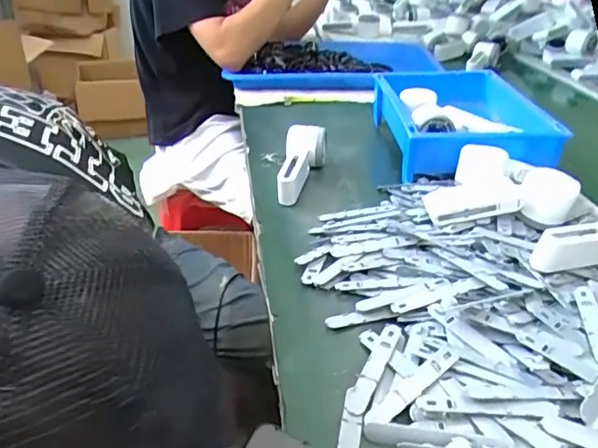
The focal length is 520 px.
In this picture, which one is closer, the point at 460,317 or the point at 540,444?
the point at 540,444

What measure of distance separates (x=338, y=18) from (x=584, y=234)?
4.653 ft

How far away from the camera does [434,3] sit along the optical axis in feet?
5.598

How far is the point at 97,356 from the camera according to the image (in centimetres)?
22.3

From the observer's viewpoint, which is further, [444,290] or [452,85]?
[452,85]

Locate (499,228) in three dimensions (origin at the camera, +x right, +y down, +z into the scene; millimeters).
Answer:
(226, 5, 591)

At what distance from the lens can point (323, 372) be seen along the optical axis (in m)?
0.427

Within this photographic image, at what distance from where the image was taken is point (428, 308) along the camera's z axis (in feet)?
1.563

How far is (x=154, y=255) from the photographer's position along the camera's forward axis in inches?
10.72

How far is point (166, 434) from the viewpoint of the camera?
0.258 m

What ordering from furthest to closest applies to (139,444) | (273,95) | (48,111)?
(273,95), (48,111), (139,444)

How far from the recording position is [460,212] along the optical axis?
1.963 ft

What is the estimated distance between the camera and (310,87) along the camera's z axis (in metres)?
1.190

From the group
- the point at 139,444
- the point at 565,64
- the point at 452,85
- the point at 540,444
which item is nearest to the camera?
the point at 139,444

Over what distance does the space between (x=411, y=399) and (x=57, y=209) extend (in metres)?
0.285

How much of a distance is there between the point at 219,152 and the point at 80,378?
3.911ft

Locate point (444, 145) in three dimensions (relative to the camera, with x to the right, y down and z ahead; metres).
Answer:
(0.201, -0.108, 0.724)

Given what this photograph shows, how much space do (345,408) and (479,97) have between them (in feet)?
2.463

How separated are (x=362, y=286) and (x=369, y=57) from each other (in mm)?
1108

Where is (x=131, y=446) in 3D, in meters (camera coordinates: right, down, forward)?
(-0.078, 0.103, 0.242)

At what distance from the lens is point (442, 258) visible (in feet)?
1.771

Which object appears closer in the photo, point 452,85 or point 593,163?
point 452,85

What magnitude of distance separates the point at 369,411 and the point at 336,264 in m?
0.184
